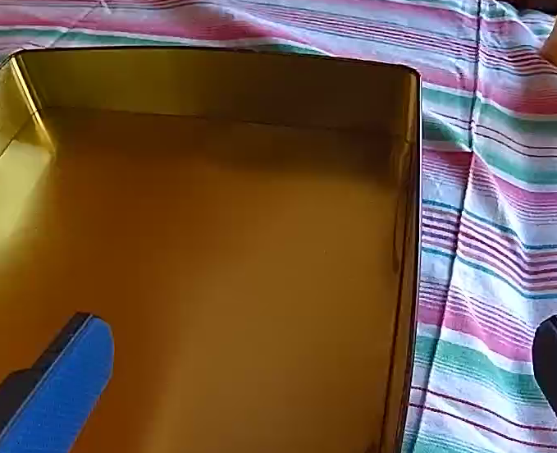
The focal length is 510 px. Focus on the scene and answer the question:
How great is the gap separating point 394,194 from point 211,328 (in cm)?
11.9

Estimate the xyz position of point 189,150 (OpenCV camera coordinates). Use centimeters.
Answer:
(-5.4, -4.5, 29.7)

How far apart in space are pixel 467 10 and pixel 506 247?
0.811 ft

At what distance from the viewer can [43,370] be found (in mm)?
88

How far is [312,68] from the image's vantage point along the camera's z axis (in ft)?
0.868

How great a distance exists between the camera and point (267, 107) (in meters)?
0.294

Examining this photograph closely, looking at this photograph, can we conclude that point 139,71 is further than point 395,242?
Yes

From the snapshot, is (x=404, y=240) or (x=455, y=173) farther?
(x=455, y=173)

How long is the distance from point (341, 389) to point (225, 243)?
95mm

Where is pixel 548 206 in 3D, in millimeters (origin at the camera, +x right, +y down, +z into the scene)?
(151, -8, 256)

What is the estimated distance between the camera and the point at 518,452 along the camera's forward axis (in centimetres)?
17.7

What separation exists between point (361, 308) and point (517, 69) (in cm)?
23.0

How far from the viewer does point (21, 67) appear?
30.8cm

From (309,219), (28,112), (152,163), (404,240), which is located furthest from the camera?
(28,112)

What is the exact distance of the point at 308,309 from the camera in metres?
0.230

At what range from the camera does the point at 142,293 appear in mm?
241

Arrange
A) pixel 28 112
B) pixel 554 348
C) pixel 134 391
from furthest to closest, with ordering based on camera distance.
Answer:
pixel 28 112 > pixel 134 391 > pixel 554 348

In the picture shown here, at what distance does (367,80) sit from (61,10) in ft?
1.128

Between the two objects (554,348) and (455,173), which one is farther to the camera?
(455,173)

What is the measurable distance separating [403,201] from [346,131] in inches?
2.32

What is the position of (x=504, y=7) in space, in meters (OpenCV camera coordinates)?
(0.197, -0.189, 0.381)

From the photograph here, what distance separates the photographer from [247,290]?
0.239 metres

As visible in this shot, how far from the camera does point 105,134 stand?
31.3 centimetres
